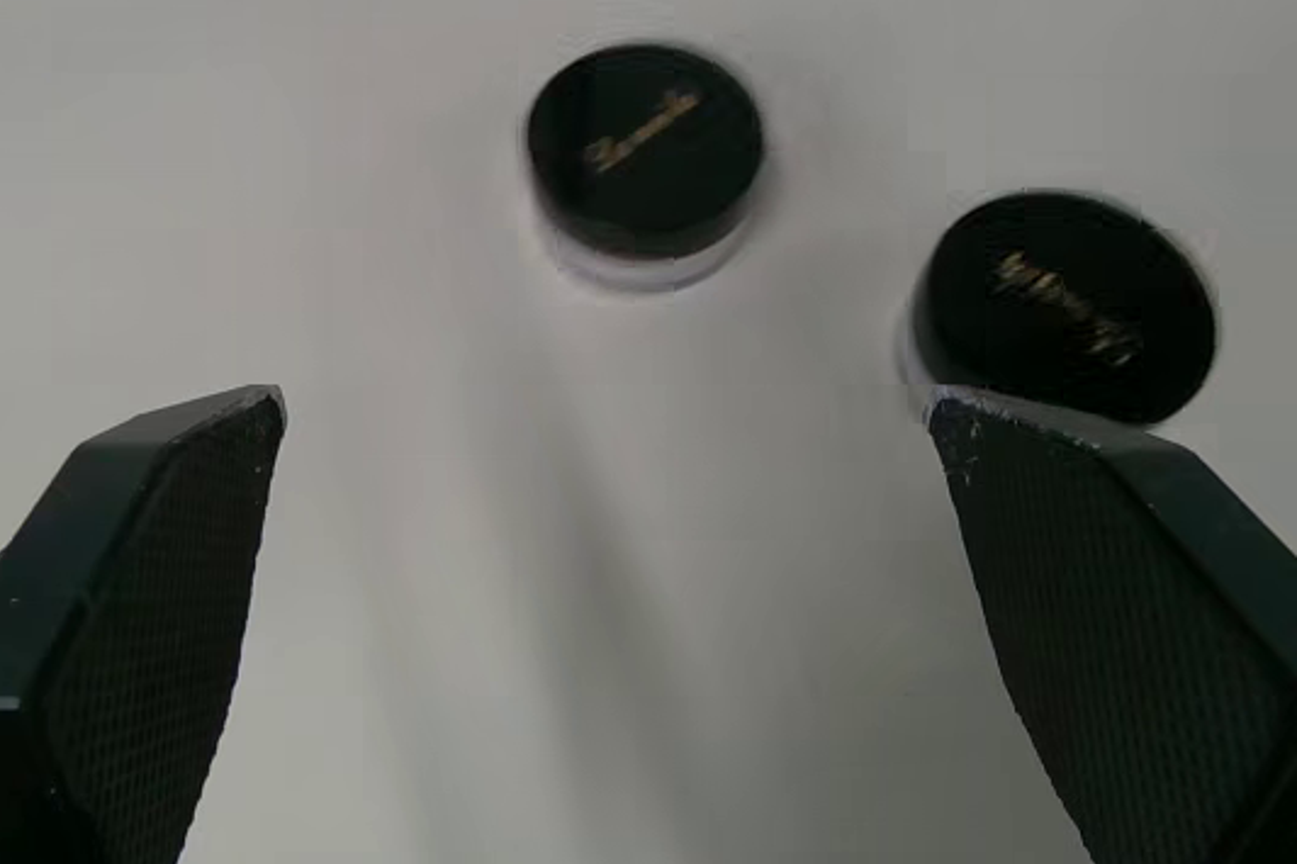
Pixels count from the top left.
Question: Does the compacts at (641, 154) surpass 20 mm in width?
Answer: Yes

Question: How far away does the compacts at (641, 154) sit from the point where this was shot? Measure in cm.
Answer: The depth is 20 cm.

